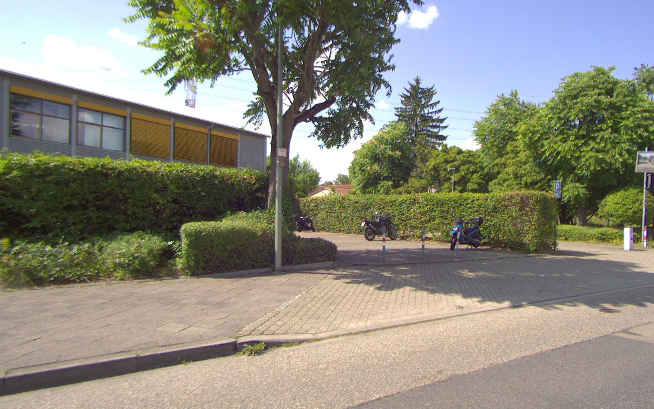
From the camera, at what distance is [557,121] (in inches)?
847

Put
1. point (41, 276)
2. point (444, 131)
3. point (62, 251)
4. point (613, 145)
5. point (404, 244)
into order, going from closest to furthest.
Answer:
point (41, 276) < point (62, 251) < point (404, 244) < point (613, 145) < point (444, 131)

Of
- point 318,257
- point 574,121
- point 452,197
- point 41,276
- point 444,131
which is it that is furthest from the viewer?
point 444,131

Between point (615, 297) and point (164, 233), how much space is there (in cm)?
926

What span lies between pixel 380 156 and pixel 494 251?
22364 millimetres

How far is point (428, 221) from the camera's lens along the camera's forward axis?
1800cm

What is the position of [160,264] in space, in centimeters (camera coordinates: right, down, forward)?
(-347, 121, 797)

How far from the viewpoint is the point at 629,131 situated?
61.9ft

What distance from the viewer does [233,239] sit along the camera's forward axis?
815 cm

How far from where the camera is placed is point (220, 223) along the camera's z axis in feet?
26.4

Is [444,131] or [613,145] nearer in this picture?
[613,145]

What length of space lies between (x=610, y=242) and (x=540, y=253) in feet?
22.8

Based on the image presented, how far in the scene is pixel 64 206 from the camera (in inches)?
369

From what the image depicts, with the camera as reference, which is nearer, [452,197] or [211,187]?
[211,187]

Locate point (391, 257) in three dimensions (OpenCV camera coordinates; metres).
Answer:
(1.79, 1.42, 10.64)

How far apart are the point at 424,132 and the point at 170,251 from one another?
50.5 meters

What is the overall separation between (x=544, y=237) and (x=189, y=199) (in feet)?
40.5

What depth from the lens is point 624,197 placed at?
1859 centimetres

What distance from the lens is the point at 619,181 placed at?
845 inches

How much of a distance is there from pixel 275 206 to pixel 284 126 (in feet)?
8.55

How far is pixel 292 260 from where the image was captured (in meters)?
8.85

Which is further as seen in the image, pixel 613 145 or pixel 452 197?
pixel 613 145

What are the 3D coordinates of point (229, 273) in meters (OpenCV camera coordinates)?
(-2.06, 1.38, 7.99)
